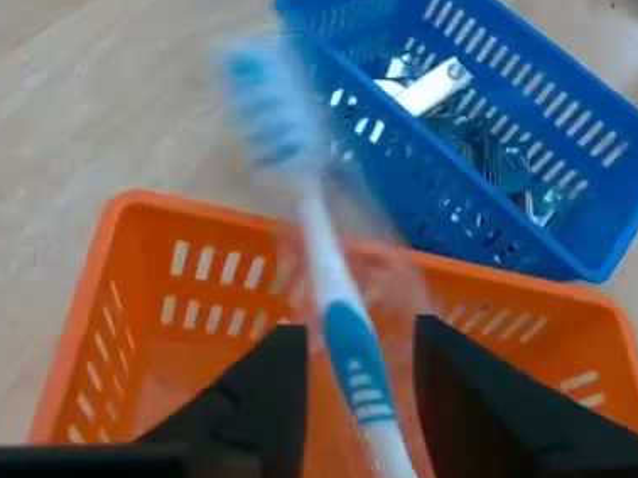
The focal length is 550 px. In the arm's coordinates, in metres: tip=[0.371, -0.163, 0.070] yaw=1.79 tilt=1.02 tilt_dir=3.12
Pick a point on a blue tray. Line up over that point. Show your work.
Blue tray: at (574, 130)
Spot straight below the gripper: (248, 443)
Error right in the image ~ 0.135 m
Error up in the image ~ 0.142 m
Image right, in the arm's axes = (cos(yaw), sin(yaw)) = (cos(1.79), sin(1.79)) = (-0.217, 0.976)
Image up, in the arm's axes = (-sin(yaw), cos(yaw)) = (-0.976, -0.217)
Move = error right * image right + error up * image up = 0.135 * (-0.217, 0.976) + 0.142 * (-0.976, -0.217) = (-0.168, 0.101) m
New position = tip + move = (0.371, -0.163) + (-0.168, 0.101) = (0.203, -0.062) m
Length of the move = sqrt((-0.168)**2 + 0.101**2) = 0.196 m
Lined up already (within 0.02 m)? 0.196 >= 0.02, so no
